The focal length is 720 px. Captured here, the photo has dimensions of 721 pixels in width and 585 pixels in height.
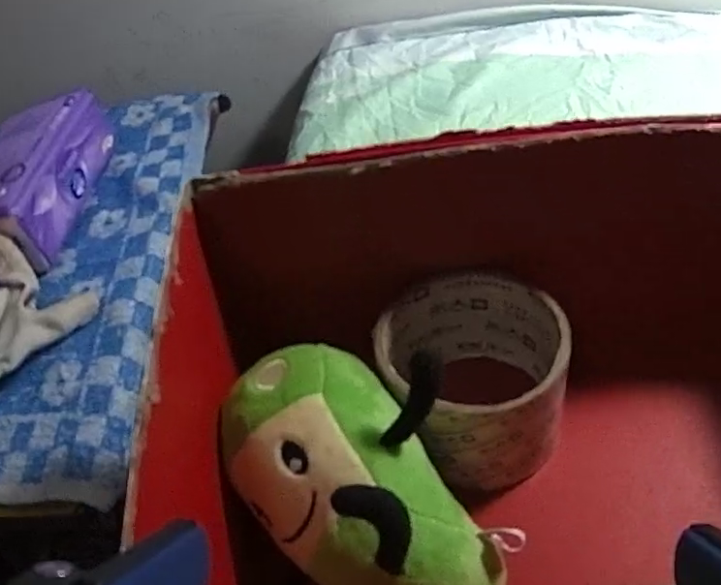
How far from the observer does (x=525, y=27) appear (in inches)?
25.67

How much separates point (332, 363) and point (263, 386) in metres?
0.029

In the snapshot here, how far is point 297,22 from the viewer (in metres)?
0.775

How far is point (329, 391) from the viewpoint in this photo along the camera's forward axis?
0.273 m

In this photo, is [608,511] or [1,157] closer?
[608,511]

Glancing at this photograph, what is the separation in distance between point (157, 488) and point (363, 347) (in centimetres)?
15.0

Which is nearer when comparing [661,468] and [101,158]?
[661,468]

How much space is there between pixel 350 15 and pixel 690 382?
0.566 metres

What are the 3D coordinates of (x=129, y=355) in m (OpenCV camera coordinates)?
(-0.155, 0.040, 0.463)

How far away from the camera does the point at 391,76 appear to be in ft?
2.113

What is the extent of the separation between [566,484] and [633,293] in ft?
0.334

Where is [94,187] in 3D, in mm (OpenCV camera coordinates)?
(-243, -98, 623)

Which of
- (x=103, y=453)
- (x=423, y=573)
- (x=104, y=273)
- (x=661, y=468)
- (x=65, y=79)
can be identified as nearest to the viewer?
(x=423, y=573)

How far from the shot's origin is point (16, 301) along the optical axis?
474 mm

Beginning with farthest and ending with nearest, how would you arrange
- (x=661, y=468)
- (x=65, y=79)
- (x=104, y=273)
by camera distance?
1. (x=65, y=79)
2. (x=104, y=273)
3. (x=661, y=468)

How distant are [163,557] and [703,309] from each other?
313mm

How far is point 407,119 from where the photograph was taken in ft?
1.921

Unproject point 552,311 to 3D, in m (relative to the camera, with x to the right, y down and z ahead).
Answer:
(0.085, 0.008, 0.311)

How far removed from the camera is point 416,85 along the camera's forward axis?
61.5 centimetres

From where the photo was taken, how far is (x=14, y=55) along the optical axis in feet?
2.804

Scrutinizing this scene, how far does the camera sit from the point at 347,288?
1.080 feet

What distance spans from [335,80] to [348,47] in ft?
0.200

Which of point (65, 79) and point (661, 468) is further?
point (65, 79)
